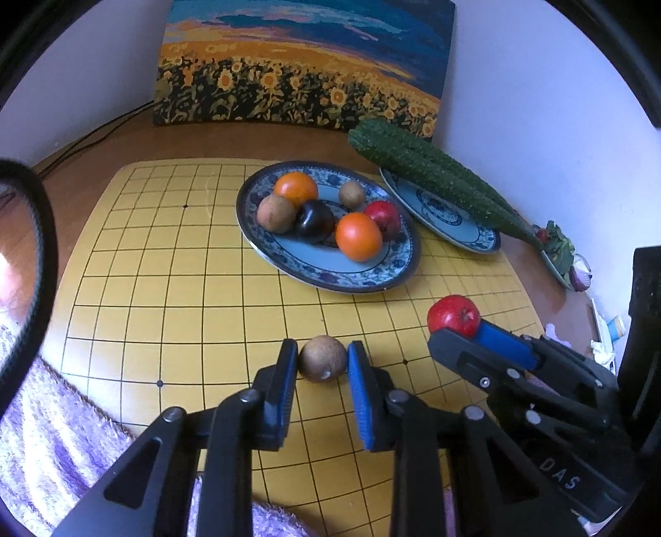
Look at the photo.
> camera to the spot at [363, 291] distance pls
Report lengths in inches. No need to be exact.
6
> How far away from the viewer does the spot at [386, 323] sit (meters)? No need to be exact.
0.16
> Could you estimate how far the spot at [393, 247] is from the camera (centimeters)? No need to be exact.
20
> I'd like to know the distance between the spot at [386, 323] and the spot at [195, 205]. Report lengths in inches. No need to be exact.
7
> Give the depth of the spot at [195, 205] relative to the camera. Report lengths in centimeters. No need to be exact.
18
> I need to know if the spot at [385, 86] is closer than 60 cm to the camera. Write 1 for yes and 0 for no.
1
